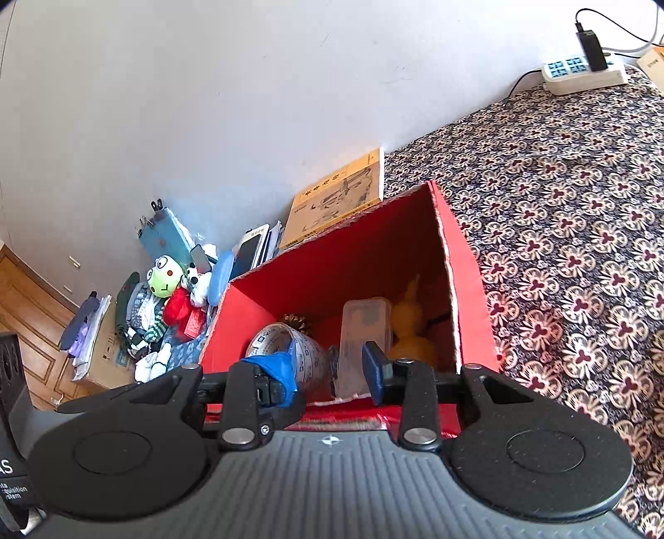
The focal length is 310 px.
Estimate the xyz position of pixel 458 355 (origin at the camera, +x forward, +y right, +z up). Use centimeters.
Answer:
(14.2, 6.3, -4.2)

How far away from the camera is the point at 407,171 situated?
1.739ft

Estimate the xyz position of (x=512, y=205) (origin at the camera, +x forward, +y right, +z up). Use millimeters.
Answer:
(328, 221, 80)

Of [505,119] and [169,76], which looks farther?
[169,76]

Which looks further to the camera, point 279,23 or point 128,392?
point 279,23

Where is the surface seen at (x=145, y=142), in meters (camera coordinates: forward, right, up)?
(0.679, -0.507, 0.348)

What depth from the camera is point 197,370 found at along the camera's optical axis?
82mm

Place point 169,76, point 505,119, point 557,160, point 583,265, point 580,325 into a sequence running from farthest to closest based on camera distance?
1. point 169,76
2. point 505,119
3. point 557,160
4. point 583,265
5. point 580,325

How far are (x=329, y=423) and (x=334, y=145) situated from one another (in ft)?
1.933

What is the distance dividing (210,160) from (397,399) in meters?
0.768

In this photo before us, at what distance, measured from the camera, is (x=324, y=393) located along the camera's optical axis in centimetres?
33.7

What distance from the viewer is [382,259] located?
332 millimetres

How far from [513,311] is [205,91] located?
0.700 metres

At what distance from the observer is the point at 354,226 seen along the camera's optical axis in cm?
30.5

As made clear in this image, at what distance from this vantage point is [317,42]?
1.525ft

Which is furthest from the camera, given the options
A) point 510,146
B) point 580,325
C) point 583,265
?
point 510,146

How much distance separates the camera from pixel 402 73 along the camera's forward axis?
0.487 m

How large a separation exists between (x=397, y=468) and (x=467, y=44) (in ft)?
2.039

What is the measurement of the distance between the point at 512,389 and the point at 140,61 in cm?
84.4

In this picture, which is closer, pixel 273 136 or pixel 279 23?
pixel 279 23

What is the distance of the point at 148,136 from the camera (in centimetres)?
66.4

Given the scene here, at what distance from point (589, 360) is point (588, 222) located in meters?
0.150

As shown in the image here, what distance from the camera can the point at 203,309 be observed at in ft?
2.569
